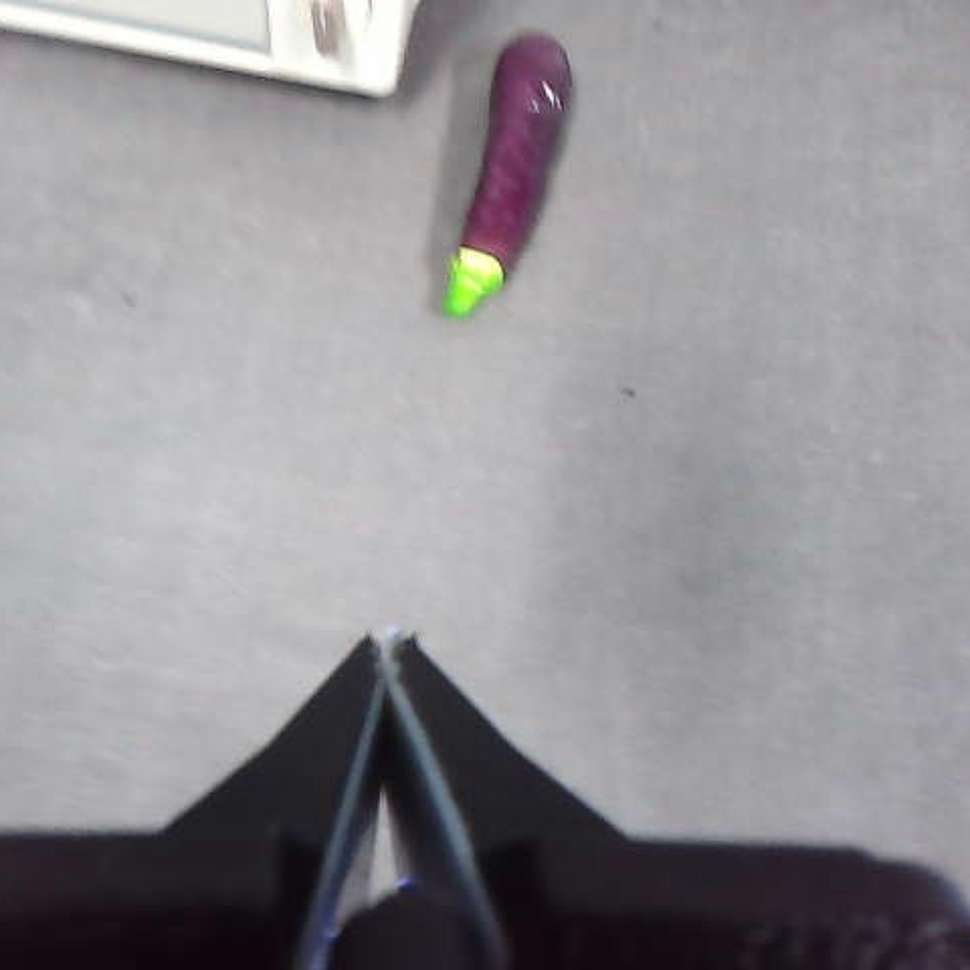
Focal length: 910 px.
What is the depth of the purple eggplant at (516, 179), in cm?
46.2
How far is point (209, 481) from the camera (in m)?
0.416
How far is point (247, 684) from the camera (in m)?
0.385
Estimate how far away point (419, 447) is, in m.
0.432
